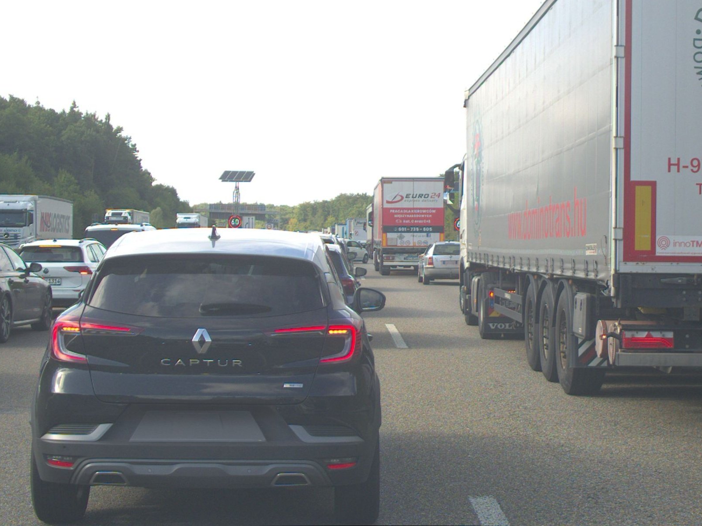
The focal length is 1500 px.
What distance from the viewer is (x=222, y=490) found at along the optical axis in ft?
23.4

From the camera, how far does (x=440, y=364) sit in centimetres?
1797

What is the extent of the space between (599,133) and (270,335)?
4.85 m

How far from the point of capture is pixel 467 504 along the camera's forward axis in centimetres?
857

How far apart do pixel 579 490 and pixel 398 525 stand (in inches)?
65.8

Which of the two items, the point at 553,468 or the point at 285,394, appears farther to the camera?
the point at 553,468

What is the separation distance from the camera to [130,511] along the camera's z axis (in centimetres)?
745

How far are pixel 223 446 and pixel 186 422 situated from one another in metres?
0.21

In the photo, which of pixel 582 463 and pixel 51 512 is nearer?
pixel 51 512

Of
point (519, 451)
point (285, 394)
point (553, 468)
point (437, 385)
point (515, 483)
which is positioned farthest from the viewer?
point (437, 385)

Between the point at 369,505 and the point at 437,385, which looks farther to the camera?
the point at 437,385

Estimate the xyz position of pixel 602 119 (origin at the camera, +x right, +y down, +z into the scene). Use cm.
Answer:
(214, -122, 1278)

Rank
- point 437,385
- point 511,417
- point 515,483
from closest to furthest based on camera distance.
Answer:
point 515,483
point 511,417
point 437,385

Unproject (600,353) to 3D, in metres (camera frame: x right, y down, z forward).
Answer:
(2.27, 0.82, 13.64)

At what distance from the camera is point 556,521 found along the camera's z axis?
8.17 meters

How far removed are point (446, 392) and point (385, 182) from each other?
148 feet

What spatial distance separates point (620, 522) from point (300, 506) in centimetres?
175

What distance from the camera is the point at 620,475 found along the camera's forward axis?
9753mm

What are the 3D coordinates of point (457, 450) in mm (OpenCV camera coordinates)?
(758, 1330, 10722)

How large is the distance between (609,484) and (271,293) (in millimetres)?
3139

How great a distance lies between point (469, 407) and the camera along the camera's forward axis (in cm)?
1344

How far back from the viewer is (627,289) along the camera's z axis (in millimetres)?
11330

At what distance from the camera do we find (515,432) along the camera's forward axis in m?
11.8
